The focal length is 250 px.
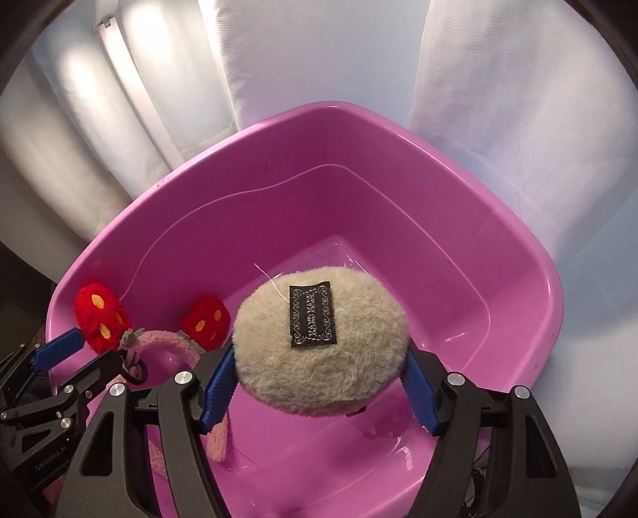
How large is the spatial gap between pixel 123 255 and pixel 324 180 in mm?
208

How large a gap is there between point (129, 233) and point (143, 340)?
0.100 m

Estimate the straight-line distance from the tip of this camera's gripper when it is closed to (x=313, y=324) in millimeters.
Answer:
44

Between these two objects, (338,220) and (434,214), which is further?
(338,220)

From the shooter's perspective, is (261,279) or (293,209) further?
(261,279)

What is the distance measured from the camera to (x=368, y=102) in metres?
0.169

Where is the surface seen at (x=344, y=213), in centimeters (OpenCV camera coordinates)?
(2.7, -6.6, 27.7)

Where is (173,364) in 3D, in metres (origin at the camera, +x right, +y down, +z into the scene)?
(-0.199, 0.125, 0.272)

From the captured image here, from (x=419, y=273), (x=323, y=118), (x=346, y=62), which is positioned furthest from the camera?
(x=419, y=273)

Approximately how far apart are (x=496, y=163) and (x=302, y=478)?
0.344 m

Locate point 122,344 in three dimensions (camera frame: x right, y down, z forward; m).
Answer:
(-0.168, 0.061, 0.151)

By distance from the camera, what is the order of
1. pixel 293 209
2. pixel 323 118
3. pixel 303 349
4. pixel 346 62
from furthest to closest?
pixel 293 209
pixel 323 118
pixel 346 62
pixel 303 349

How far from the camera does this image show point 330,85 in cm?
16.0

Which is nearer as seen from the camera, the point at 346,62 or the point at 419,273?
the point at 346,62

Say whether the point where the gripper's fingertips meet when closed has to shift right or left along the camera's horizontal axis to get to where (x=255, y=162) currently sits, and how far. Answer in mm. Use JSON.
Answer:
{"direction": "left", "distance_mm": 57}

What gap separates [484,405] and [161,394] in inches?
4.25

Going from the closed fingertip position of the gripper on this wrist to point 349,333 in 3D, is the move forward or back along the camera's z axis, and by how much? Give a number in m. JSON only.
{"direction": "back", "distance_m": 0.042}

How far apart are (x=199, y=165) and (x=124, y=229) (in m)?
0.082

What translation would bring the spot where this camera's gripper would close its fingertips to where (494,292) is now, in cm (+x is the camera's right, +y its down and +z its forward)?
(12.2, -2.2, 1.4)

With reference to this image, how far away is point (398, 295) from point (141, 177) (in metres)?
0.459

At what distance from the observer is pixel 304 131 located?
0.188 meters

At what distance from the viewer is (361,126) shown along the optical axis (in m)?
0.171

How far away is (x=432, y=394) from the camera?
68mm

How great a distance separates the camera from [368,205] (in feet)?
0.764

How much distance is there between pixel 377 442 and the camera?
221 millimetres

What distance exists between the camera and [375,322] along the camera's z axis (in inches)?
3.57

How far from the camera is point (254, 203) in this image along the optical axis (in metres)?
0.220
